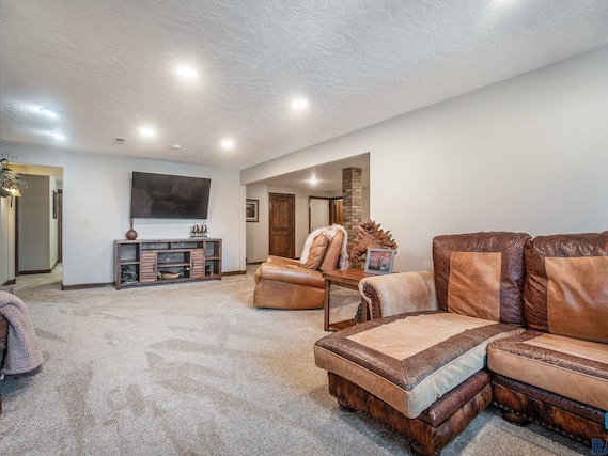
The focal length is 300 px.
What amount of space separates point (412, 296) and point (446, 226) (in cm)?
103

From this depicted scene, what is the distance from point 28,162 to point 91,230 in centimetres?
133

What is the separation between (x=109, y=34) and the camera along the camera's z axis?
6.07ft

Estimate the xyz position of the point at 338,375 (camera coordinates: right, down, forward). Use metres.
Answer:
(0.18, 0.80, 1.60)

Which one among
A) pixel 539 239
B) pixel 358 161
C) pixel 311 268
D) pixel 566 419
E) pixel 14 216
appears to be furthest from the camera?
pixel 14 216

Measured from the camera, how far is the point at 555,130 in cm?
225

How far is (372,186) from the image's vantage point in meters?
3.58

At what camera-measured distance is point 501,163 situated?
254 centimetres

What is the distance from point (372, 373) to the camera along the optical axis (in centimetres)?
137

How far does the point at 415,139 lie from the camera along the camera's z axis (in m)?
3.16

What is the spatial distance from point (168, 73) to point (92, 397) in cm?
233

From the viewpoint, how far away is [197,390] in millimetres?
1862

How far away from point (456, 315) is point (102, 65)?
318cm

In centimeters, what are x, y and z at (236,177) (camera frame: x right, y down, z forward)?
(-149, -111, 648)

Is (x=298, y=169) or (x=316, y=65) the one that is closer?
(x=316, y=65)

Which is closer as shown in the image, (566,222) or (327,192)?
(566,222)

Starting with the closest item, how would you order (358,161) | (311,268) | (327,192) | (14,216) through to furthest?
(311,268) < (358,161) < (14,216) < (327,192)

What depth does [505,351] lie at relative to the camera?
1547mm

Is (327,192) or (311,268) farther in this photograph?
(327,192)

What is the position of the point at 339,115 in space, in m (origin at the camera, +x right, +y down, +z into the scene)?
(0.38, -1.23, 3.26)

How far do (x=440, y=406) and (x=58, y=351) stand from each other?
9.45 ft

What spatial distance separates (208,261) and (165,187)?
1.71 meters

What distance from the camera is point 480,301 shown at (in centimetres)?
205
